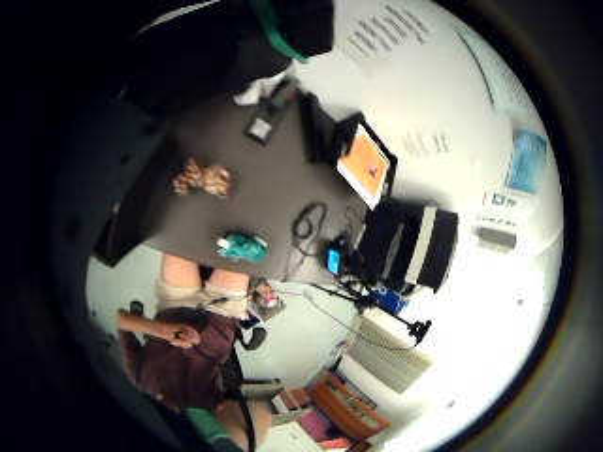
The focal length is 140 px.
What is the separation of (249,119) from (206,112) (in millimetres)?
156

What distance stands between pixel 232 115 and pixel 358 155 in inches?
19.69

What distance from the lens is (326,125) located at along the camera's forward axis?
0.561 metres

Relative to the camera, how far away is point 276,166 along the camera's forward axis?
48.3cm

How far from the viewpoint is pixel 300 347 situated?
1735 mm

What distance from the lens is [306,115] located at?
1.676 feet

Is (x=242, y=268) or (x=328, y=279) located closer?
(x=242, y=268)

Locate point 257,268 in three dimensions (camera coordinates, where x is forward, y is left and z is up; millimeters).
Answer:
(492, 180, -187)

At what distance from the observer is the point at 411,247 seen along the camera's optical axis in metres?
0.852

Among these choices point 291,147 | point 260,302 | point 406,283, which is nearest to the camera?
point 291,147

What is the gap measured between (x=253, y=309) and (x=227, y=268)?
0.958m

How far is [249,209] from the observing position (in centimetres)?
45.6

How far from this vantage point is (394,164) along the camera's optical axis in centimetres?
64.1

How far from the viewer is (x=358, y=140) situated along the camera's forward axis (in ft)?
1.727

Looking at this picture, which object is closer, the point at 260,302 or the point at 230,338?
the point at 230,338

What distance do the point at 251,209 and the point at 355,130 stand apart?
46.9cm

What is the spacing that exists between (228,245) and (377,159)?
0.707 m

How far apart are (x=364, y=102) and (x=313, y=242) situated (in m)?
0.599

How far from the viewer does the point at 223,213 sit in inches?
16.20

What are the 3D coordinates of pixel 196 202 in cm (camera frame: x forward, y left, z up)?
(36.6, 33.3, 4.7)

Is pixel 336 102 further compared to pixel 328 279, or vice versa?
pixel 328 279

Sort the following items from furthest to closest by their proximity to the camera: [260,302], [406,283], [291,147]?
[260,302] → [406,283] → [291,147]

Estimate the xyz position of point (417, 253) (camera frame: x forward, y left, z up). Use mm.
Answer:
(717, -684, -219)
